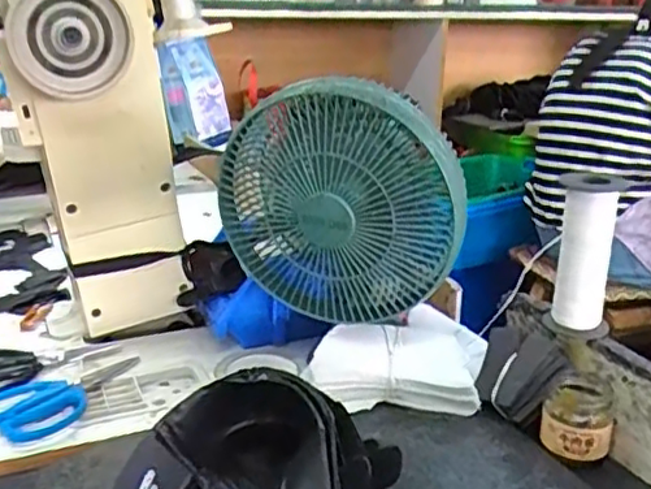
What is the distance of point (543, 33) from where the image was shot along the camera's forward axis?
8.701ft

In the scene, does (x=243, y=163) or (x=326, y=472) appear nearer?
(x=326, y=472)

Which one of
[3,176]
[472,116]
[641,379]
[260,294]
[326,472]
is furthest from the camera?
[472,116]

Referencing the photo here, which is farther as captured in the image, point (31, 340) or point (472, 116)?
point (472, 116)

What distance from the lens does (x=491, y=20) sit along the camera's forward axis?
245.4cm

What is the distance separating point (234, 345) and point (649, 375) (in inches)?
17.39

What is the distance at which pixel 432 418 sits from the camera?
0.723 m

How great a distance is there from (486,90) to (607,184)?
2.043 m

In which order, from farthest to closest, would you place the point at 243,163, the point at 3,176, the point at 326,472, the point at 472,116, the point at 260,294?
the point at 472,116 → the point at 3,176 → the point at 260,294 → the point at 243,163 → the point at 326,472

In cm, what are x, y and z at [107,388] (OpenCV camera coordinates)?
(-23.1, 15.2, 77.0)

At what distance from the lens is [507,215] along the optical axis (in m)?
1.917

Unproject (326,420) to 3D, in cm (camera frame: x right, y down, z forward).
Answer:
(0.1, 13.2, 54.8)

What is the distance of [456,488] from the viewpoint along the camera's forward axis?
1.975ft

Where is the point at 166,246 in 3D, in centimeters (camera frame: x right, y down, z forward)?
(-18.7, 0.2, 86.1)

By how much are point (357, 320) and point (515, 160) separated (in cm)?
172.6

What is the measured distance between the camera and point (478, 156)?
2.392 m

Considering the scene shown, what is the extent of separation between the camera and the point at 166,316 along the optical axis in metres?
0.900

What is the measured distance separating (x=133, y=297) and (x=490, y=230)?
127.6 cm

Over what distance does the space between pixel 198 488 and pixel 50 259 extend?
2.353 ft

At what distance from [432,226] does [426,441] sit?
200mm

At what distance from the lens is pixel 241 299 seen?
0.847 m

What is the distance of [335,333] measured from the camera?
0.748 m

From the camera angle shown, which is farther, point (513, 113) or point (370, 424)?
point (513, 113)
